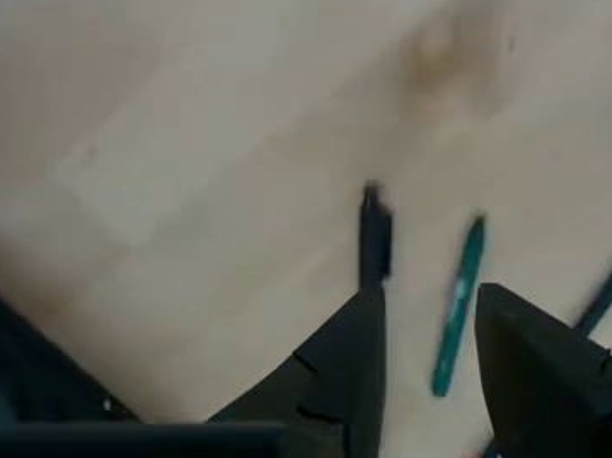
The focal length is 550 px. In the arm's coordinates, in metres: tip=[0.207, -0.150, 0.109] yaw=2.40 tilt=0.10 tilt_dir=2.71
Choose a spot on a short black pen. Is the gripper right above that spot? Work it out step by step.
Short black pen: at (372, 239)
Spot straight below the gripper: (373, 172)
Gap right in the image ≈ -0.001 m
Gap up in the image ≈ -0.028 m
Image right, in the arm's axes = (cos(yaw), sin(yaw)) = (cos(2.40), sin(2.40)) = (-0.737, 0.675)
Image up, in the arm's axes = (-sin(yaw), cos(yaw)) = (-0.675, -0.737)
Move = gap right * image right + gap up * image up = -0.001 * (-0.737, 0.675) + (-0.028) * (-0.675, -0.737) = (0.020, 0.020) m
Goal = tip + move = (0.207, -0.150) + (0.020, 0.020) = (0.227, -0.130) m
Distance to move = sqrt(0.020^2 + 0.020^2) = 0.028 m
Lined up (within 0.02 m)? 0.028 >= 0.02, so no
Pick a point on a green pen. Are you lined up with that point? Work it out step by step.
Green pen: at (457, 310)
Spot straight below the gripper: (373, 172)
Gap right in the image ≈ 0.037 m
Gap up in the image ≈ -0.064 m
Image right, in the arm's axes = (cos(yaw), sin(yaw)) = (cos(2.40), sin(2.40)) = (-0.737, 0.675)
Image up, in the arm's axes = (-sin(yaw), cos(yaw)) = (-0.675, -0.737)
Move = gap right * image right + gap up * image up = 0.037 * (-0.737, 0.675) + (-0.064) * (-0.675, -0.737) = (0.016, 0.072) m
Goal = tip + move = (0.207, -0.150) + (0.016, 0.072) = (0.223, -0.078) m
Distance to move = sqrt(0.016^2 + 0.072^2) = 0.074 m
Lined up (within 0.02 m)? 0.074 >= 0.02, so no
